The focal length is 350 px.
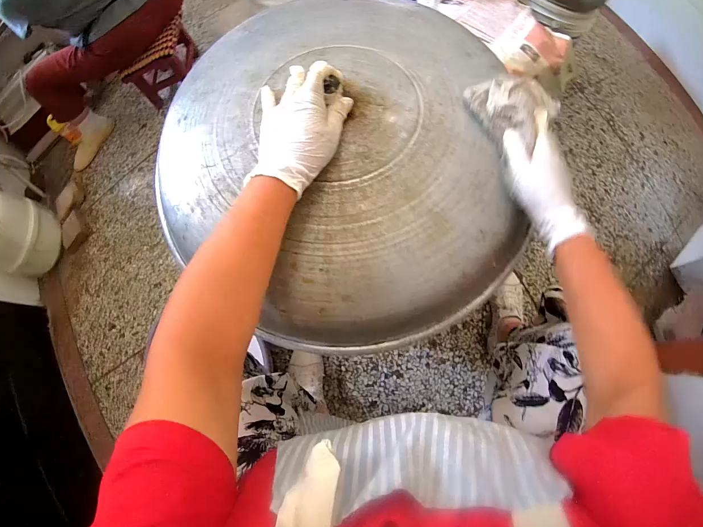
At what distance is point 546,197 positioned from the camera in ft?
0.993

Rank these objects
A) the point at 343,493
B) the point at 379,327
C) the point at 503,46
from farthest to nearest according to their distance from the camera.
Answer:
the point at 503,46 > the point at 379,327 > the point at 343,493

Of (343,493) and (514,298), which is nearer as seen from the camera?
(343,493)

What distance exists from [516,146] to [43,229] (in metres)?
1.384

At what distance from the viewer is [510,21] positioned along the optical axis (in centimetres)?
62.2

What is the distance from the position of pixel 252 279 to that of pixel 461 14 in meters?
0.785

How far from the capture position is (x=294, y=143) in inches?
12.56

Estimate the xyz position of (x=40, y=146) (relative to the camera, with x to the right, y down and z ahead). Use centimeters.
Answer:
(-154.0, -59.4, 113.7)

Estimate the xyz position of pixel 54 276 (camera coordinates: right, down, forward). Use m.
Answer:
(-1.142, 0.043, 0.984)

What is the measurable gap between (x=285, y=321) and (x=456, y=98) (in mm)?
323

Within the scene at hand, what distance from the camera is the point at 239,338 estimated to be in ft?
0.854

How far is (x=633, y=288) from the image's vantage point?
2.751 feet

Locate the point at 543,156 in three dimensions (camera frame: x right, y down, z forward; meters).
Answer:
(0.208, -0.117, 0.324)

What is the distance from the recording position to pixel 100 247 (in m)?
0.996

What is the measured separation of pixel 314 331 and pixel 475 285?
0.183 meters

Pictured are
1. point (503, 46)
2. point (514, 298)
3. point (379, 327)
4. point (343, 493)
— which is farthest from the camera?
point (514, 298)

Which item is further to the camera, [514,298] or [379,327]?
[514,298]

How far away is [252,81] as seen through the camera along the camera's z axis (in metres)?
0.387

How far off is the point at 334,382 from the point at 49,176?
156.4 centimetres

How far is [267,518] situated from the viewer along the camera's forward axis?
0.162 metres

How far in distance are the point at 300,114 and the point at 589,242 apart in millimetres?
311

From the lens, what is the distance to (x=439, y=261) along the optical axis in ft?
1.121
